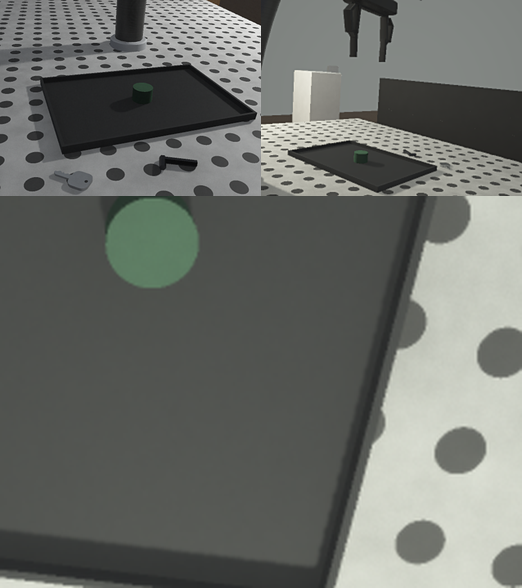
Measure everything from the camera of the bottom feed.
So how far is the cap @ 150,237 from the tray @ 101,376?
around 6.9 cm
Distance of the cap @ 150,237 from the lens?
around 36.9 cm
What's the distance to the tray @ 101,376 from the camera position?
around 41.2 cm
In this picture, how far from the camera is the point at 234,385?
around 42.2 cm
Camera-to-point at 455,376 range?
around 43.7 cm
Does the point at 404,445 lie beyond 84 cm of the camera?
no
